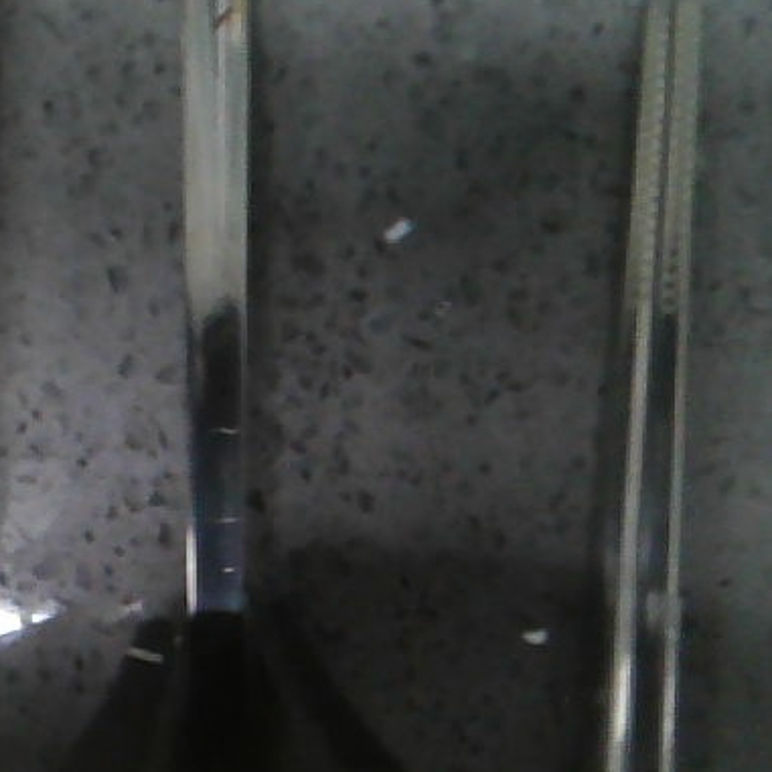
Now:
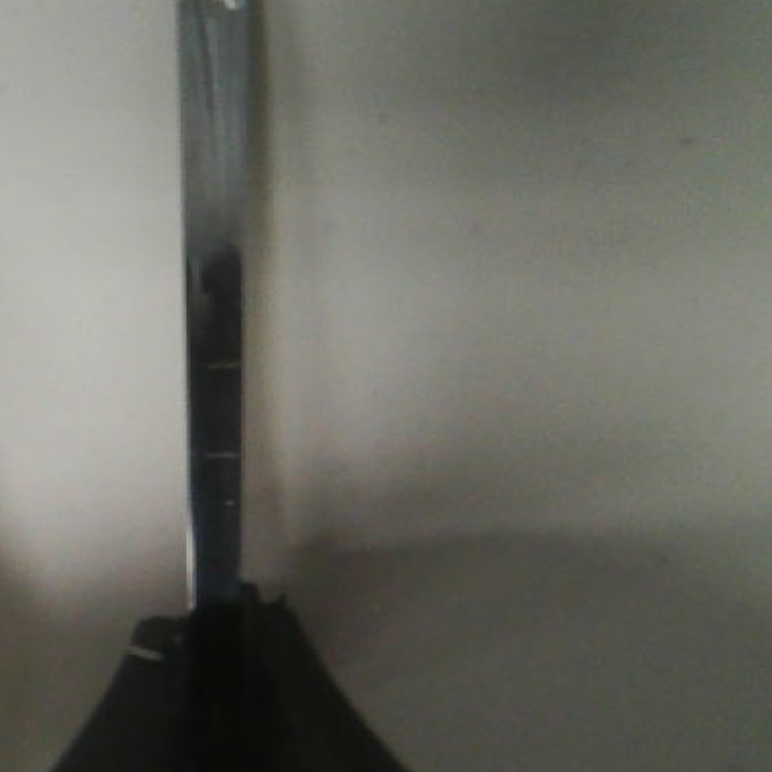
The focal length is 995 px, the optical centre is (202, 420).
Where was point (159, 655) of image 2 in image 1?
on the gripper
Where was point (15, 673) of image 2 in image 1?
out of view
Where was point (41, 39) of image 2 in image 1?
out of view
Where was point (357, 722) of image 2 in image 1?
on the gripper
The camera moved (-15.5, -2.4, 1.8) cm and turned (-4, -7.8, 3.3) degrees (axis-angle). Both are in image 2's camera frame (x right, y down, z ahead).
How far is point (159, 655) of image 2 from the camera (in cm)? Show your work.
In image 1: it moves with the camera, so can't triangulate
Depth by eye: about 10.1 cm
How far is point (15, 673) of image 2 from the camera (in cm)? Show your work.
In image 1: out of view, so can't triangulate
Depth by eye: about 13.0 cm
